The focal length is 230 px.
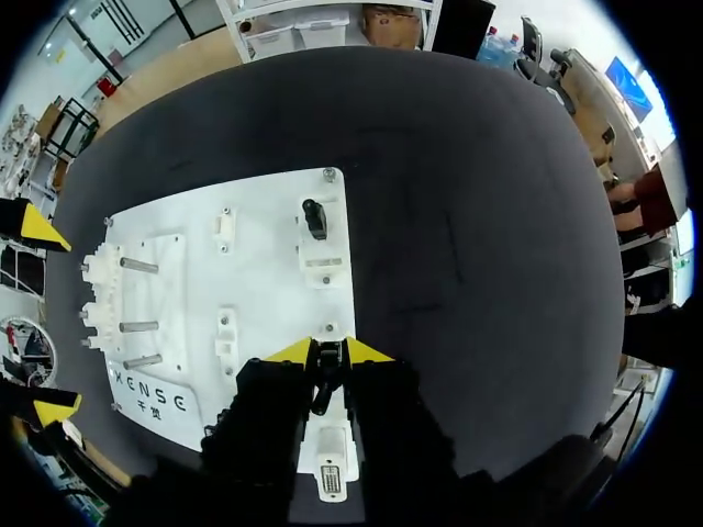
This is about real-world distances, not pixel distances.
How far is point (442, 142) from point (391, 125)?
0.165ft

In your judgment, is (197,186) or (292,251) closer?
(292,251)

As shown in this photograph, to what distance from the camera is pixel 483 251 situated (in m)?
0.161

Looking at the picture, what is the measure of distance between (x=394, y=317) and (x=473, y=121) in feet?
0.723

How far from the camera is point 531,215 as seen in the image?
0.165 meters

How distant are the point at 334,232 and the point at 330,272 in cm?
2.7

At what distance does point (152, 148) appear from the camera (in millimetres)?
208

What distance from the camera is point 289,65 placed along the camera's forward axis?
8.65 inches

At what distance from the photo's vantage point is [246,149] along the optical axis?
19.2 centimetres

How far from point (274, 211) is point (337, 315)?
0.297ft

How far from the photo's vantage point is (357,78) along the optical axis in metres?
0.207

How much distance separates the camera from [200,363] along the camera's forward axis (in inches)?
5.93

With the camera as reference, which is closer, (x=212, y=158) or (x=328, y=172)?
(x=328, y=172)

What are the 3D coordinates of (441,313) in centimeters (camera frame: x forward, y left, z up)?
(15.5, -7.5, -4.2)

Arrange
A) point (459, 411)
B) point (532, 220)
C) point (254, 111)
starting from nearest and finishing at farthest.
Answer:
point (459, 411), point (532, 220), point (254, 111)

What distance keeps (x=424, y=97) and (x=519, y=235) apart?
6.82 inches

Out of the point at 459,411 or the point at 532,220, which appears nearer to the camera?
the point at 459,411

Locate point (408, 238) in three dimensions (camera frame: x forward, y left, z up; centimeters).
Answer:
(16.7, -5.2, 1.3)

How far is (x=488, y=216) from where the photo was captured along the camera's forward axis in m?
0.167

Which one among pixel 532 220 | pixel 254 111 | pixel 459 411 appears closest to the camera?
pixel 459 411

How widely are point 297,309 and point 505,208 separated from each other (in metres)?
0.197

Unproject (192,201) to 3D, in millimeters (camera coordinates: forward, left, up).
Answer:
(179, 133, 50)

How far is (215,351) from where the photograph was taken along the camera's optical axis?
15.1cm
